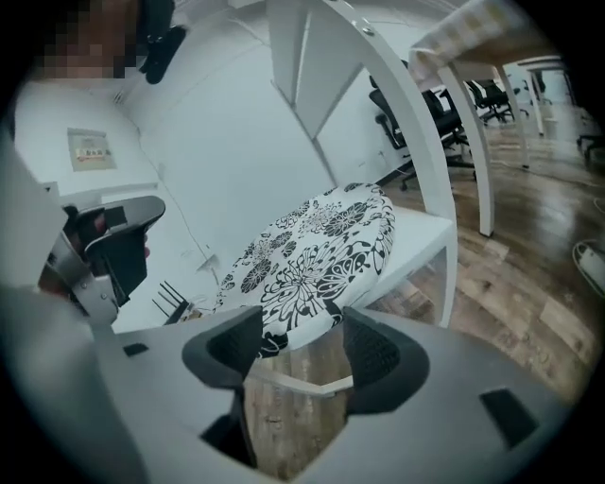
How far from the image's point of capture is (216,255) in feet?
4.511

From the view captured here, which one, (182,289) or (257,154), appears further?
(257,154)

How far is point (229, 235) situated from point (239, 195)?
0.431 meters

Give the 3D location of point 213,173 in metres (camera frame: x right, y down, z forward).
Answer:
(-0.836, -0.636, 1.140)

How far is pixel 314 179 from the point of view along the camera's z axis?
1.255 m

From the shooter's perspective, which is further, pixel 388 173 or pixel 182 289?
pixel 388 173

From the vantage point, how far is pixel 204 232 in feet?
4.142

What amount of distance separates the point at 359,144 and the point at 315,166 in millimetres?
500

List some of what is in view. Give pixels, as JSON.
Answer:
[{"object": "white chair seat", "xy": [420, 236]}]

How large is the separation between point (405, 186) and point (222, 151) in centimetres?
161.0

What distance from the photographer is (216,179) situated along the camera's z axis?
116.4 cm

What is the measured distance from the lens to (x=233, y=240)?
1397 mm

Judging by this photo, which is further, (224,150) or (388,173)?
(388,173)

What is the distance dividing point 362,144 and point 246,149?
1086mm

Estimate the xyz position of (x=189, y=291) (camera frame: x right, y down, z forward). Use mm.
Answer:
(-888, 398, 920)

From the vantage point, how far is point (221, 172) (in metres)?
1.147

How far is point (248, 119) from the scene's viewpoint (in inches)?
39.42

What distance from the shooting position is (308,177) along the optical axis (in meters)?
1.246
